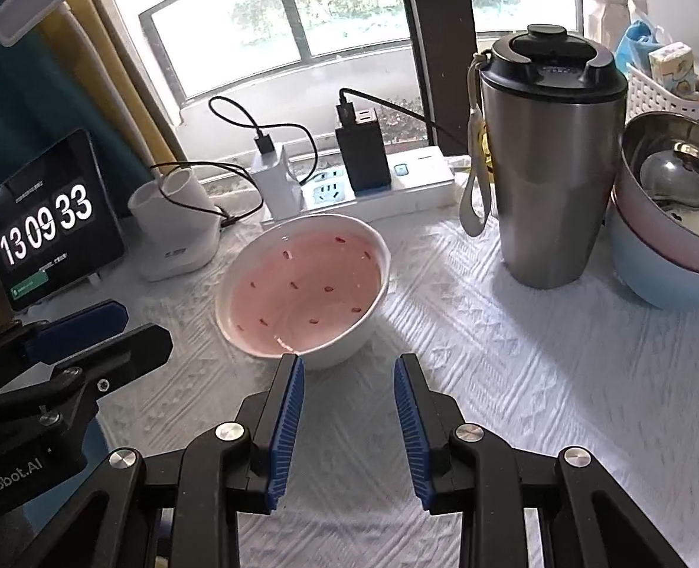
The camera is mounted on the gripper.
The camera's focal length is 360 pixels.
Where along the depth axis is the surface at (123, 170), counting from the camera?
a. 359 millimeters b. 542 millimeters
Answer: a
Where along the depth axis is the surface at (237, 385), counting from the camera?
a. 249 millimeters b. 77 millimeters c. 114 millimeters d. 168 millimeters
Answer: a
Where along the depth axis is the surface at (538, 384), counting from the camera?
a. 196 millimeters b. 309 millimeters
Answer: a
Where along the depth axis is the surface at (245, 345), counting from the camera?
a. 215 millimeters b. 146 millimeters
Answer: a
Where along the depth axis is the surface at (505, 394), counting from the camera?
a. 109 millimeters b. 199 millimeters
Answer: b
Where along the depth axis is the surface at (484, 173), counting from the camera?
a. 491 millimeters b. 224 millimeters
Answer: b
